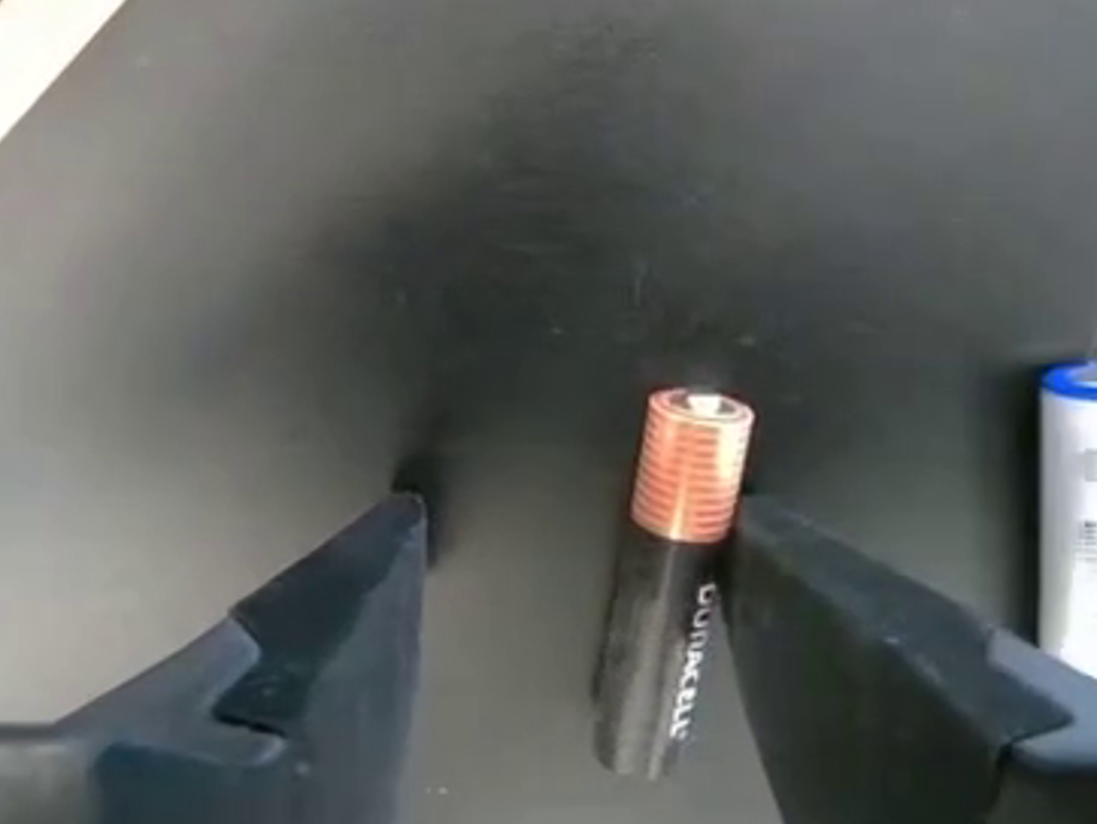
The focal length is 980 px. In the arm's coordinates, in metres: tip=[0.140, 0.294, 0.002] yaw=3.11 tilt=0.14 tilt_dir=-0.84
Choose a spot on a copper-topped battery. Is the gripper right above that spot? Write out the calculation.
Copper-topped battery: at (677, 580)
Going straight down, the gripper lands at: (578, 550)
Error right in the image ≈ 0.010 m
Error up in the image ≈ 0.001 m
Image right, in the arm's axes = (cos(yaw), sin(yaw)) = (cos(3.11), sin(3.11)) = (-1.000, 0.032)
Image up, in the arm's axes = (-sin(yaw), cos(yaw)) = (-0.032, -1.000)
Move = error right × image right + error up × image up = 0.010 × (-1.000, 0.032) + 0.001 × (-0.032, -1.000) = (-0.010, -0.001) m
Target = tip + move = (0.140, 0.294) + (-0.010, -0.001) = (0.130, 0.293) m
Length of the move = √((-0.010)² + (-0.001)²) = 0.010 m
Lined up (within 0.02 m)? 0.010 < 0.02, so yes
